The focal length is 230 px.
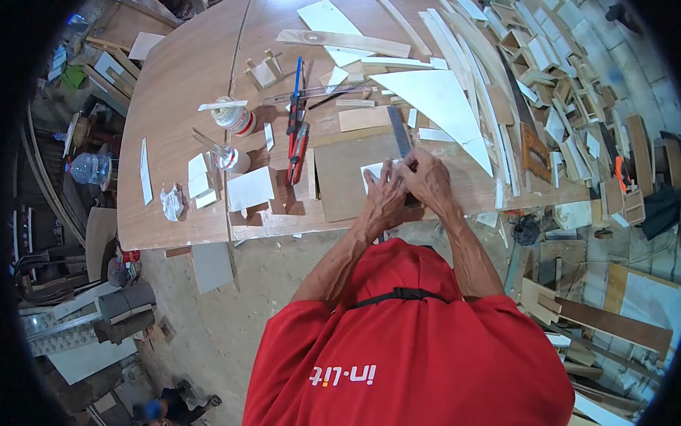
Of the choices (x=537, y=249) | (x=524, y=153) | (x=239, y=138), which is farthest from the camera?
(x=537, y=249)

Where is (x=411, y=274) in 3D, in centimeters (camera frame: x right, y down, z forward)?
(13.3, 11.7, 40.3)

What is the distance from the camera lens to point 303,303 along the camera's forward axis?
1.106 ft

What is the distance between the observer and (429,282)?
39.8 cm

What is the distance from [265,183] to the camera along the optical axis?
20.26 inches

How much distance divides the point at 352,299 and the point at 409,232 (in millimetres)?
964

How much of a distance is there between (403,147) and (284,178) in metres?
0.306

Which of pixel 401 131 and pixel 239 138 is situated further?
pixel 239 138

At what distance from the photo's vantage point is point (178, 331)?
1.448 m

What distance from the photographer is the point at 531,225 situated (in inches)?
43.90

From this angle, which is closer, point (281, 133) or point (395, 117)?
point (395, 117)

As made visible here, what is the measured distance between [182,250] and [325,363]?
1.031m

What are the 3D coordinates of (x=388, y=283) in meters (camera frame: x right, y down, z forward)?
(0.089, 0.130, 0.397)

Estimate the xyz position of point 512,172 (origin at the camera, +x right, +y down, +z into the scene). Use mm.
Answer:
(458, -116, 470)

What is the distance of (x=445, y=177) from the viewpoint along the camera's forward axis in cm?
37.2

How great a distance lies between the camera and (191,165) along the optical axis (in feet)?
1.872

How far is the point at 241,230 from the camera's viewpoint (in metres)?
0.583

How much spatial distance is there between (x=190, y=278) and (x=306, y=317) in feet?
5.583

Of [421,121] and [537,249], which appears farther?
[537,249]

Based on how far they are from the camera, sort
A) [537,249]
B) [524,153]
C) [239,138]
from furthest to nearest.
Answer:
1. [537,249]
2. [239,138]
3. [524,153]

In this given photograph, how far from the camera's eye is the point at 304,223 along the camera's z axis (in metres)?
0.559

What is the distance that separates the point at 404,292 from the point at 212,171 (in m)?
0.611

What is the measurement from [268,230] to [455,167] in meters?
0.512
